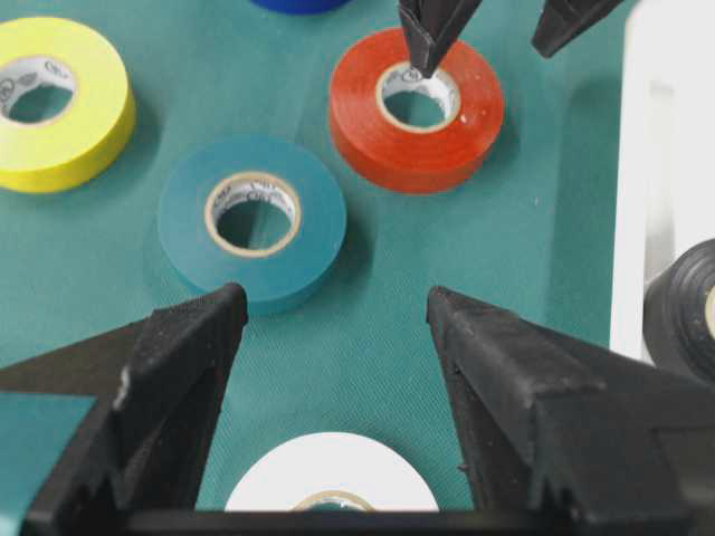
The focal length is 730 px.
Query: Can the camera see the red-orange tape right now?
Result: Yes.
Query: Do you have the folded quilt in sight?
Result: No.
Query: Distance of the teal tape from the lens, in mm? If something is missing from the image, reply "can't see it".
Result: 270 mm.
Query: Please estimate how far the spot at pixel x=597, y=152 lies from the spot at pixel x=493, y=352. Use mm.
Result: 241 mm.
